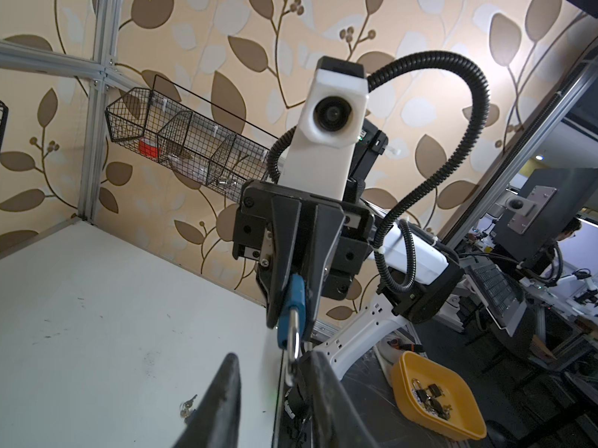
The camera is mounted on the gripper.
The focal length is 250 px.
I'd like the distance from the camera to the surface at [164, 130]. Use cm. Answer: Roughly 64.1 cm from the viewpoint.
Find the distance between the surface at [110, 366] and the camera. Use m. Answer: The camera is 0.461 m from the surface at [110, 366].
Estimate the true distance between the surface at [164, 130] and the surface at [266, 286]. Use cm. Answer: It comes to 64.3 cm.
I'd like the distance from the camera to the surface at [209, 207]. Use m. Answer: Somewhere near 0.764 m.
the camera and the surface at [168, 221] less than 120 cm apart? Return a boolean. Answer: True
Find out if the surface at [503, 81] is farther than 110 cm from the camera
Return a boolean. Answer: False
